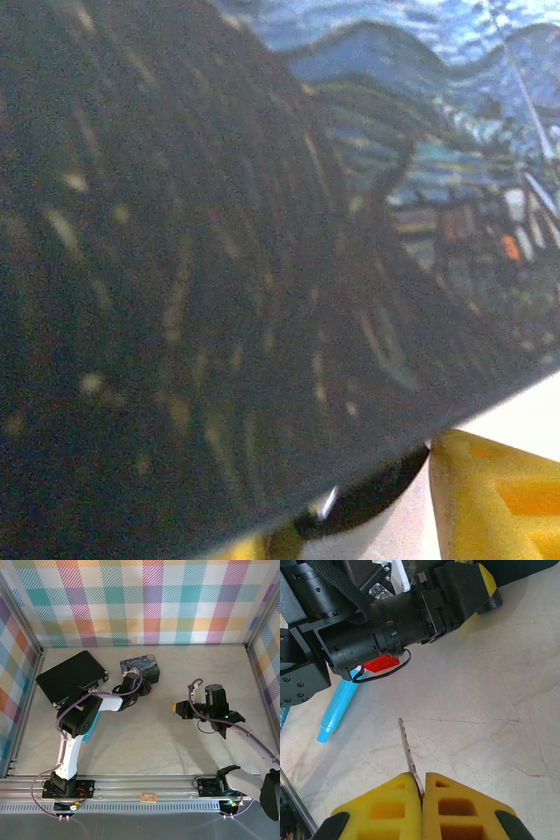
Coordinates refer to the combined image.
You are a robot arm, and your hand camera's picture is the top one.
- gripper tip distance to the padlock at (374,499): 10 millimetres
